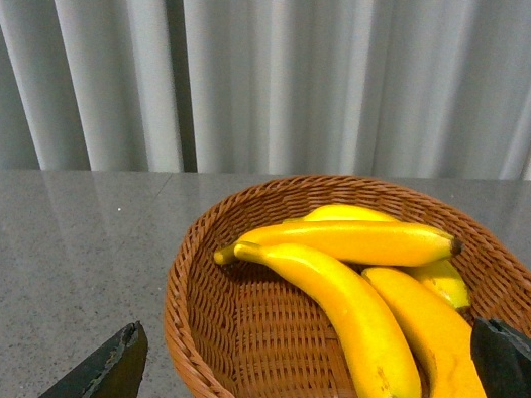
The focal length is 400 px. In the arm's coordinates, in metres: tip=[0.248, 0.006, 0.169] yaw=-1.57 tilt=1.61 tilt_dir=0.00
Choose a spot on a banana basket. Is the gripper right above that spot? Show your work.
Banana basket: at (255, 351)
Where the gripper would land: below the picture
Offset right in the picture ≈ -0.017 m
Offset up in the picture ≈ 0.143 m
Picture right, in the arm's axes = (cos(yaw), sin(yaw)) = (cos(-1.57), sin(-1.57)) = (0.001, -1.000)
Picture up, in the arm's axes = (-sin(yaw), cos(yaw)) = (1.000, 0.001)
Move = offset right × picture right + offset up × picture up = -0.017 × (0.001, -1.000) + 0.143 × (1.000, 0.001) = (0.143, 0.017) m
New position = tip + move = (0.248, 0.006) + (0.143, 0.017) = (0.391, 0.023) m
Distance to move = √(0.143² + 0.017²) = 0.144 m
Lined up (within 0.02 m)? 0.144 ≥ 0.02, so no
